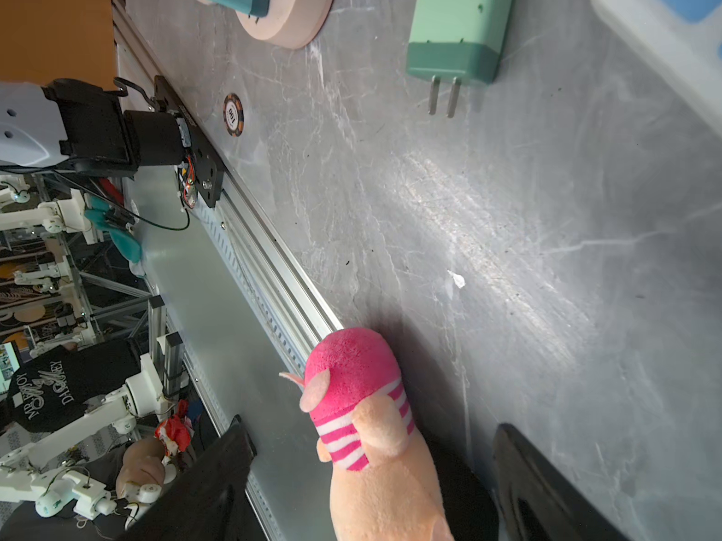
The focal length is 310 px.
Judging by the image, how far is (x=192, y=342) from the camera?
0.678m

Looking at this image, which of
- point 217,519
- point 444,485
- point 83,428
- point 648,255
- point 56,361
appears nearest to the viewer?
point 217,519

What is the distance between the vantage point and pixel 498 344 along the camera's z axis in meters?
0.189

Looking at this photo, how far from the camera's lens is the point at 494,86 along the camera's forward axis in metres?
0.156

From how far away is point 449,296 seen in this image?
0.675ft

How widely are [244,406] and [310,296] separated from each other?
32.2cm

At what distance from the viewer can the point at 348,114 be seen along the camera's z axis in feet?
0.750

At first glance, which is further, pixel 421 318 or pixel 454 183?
pixel 421 318

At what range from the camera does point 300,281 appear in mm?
330

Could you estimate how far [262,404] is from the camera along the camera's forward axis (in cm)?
48.2

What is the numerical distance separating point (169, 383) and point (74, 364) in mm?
2004

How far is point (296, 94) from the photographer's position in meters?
0.262

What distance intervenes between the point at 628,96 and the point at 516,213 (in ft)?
0.204

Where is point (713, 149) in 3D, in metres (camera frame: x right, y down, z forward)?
(0.132, -0.042, 0.110)

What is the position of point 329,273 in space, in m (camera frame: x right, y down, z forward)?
(-0.029, 0.002, 0.289)

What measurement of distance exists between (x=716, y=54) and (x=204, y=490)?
178 mm

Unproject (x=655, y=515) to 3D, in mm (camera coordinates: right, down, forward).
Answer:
(148, 114, 152)

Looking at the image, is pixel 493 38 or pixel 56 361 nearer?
pixel 493 38

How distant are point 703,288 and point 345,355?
0.184 meters

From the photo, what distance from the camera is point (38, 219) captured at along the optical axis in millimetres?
1106

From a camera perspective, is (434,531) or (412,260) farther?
(412,260)

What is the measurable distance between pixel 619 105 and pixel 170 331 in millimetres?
909

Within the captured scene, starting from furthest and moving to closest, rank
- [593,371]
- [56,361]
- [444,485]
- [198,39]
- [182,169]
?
[56,361] → [182,169] → [198,39] → [444,485] → [593,371]
